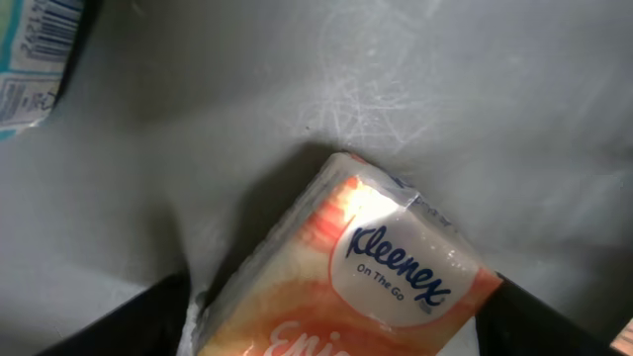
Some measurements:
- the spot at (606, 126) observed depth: 9.8 cm
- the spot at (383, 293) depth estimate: 7.4 cm
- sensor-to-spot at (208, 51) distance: 7.9 cm
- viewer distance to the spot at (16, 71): 6.1 cm
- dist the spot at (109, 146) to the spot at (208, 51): 3.6 cm
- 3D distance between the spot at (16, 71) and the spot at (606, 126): 15.1 cm
